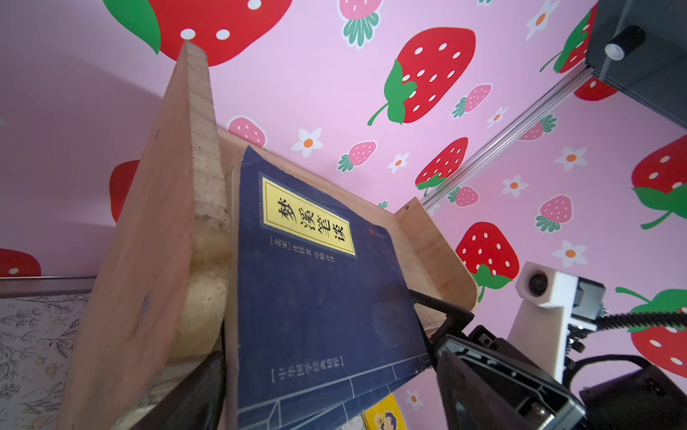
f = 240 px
The fingertips would come level with the book at x=316, y=297 after a forward move of five centimetres.
